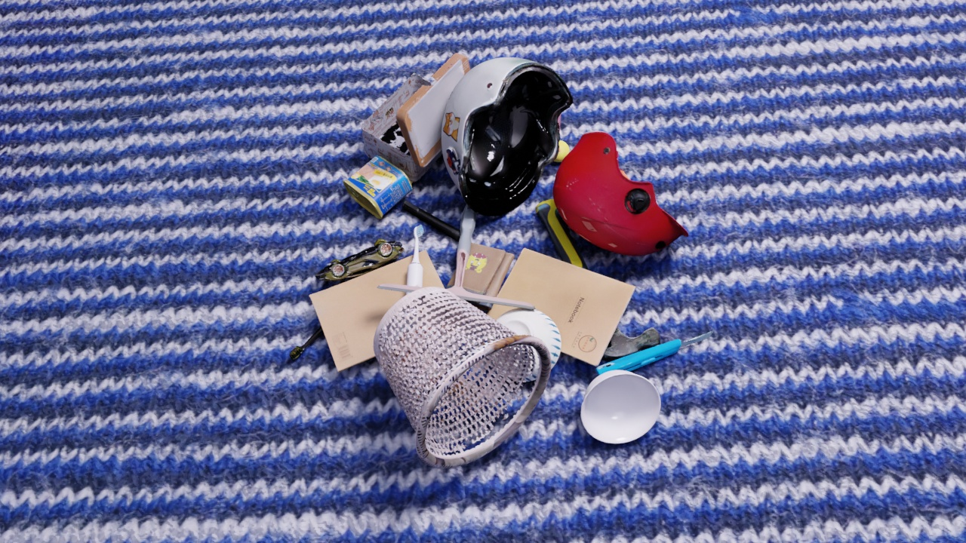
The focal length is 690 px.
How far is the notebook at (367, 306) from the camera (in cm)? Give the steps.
Opposite edges: (323, 332), (444, 285)
True span ~ 21.3 cm
Apparent span = sqrt((444 - 323)**2 + (332 - 285)**2) = 130 px
Distance = focal length * true span / apparent span = 690 * 21.3 / 130 = 113.1 cm
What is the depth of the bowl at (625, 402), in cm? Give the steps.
Opposite edges: (581, 406), (661, 406)
True span ~ 11.9 cm
Apparent span = 661 - 581 = 80 px
Distance = focal length * true span / apparent span = 690 * 11.9 / 80 = 102.6 cm
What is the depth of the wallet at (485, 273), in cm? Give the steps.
Opposite edges: (497, 248), (473, 304)
True span ~ 10.4 cm
Apparent span = sqrt((497 - 473)**2 + (304 - 248)**2) = 61 px
Distance = focal length * true span / apparent span = 690 * 10.4 / 61 = 117.6 cm
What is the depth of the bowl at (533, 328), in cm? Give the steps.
Opposite edges: (501, 315), (534, 380)
True span ~ 11.3 cm
Apparent span = sqrt((534 - 501)**2 + (380 - 315)**2) = 73 px
Distance = focal length * true span / apparent span = 690 * 11.3 / 73 = 106.8 cm
